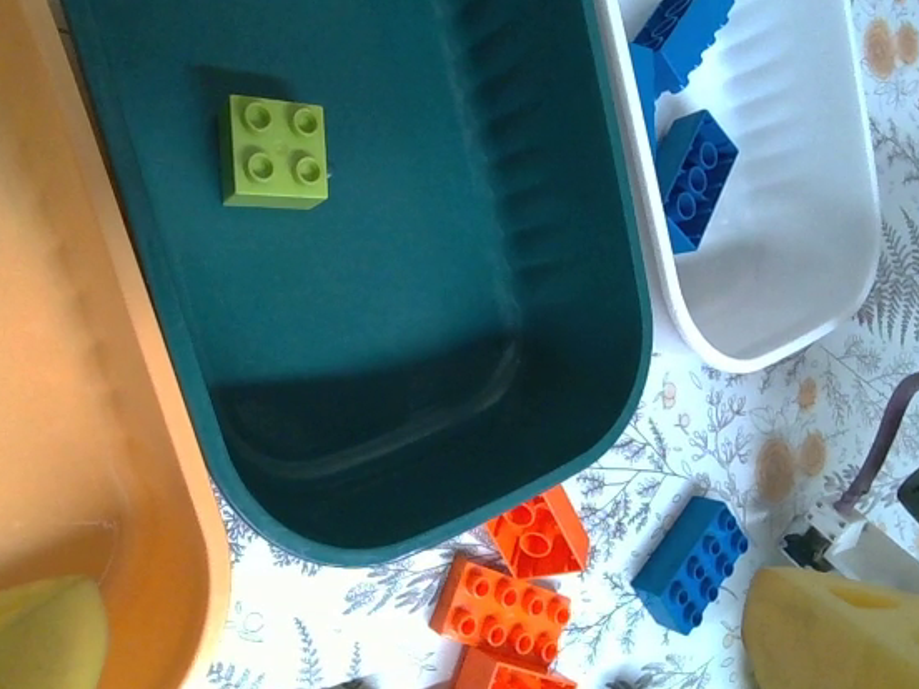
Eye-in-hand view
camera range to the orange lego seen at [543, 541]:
26.9 cm
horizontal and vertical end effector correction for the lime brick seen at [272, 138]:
4.9 cm left, then 4.6 cm up
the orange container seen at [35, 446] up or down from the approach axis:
down
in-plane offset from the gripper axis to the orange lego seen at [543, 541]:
5.2 cm right, then 11.2 cm down
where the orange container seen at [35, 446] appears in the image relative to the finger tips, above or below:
above
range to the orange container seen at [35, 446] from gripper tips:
15.3 cm
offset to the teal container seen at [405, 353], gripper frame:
0.6 cm left, then 3.7 cm down, then 16.4 cm forward
